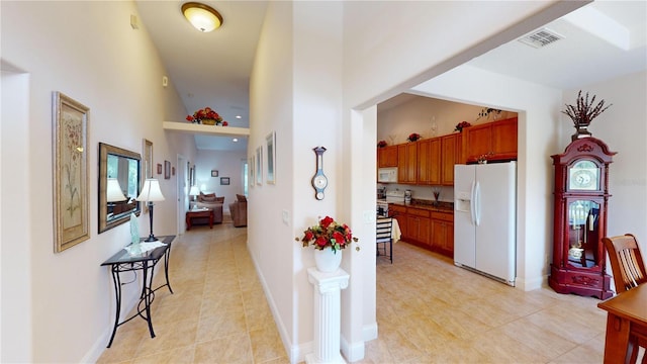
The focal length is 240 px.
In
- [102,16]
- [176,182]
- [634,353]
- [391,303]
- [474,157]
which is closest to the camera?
[634,353]

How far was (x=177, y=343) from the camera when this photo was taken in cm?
212

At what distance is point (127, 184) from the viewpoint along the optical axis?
265 cm

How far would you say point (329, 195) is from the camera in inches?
79.9

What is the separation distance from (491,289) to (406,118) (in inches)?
163

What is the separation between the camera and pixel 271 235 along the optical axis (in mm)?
2672

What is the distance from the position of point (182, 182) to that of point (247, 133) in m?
2.82

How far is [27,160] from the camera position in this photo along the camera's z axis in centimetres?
129

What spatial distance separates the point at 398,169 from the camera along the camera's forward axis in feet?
19.4

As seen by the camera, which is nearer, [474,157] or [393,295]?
[393,295]

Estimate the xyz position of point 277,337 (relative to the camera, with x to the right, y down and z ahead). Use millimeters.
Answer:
(-418, 1412, 2215)

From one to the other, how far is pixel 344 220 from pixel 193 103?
21.4 feet

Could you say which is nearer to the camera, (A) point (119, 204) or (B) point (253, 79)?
(A) point (119, 204)

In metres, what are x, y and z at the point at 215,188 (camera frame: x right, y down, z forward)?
(-4.67, 0.28, 10.55)

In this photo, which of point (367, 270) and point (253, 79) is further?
point (253, 79)

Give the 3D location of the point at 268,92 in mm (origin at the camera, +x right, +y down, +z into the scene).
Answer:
(-656, -1065, 2898)

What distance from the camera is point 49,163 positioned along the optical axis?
144 centimetres

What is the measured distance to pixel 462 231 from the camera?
3.93 metres

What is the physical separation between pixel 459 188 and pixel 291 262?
3207mm

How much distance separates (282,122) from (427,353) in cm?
232

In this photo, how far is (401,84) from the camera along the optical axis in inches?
54.1

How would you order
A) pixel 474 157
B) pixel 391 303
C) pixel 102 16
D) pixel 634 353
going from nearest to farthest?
pixel 634 353 → pixel 102 16 → pixel 391 303 → pixel 474 157

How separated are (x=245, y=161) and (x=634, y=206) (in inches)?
431
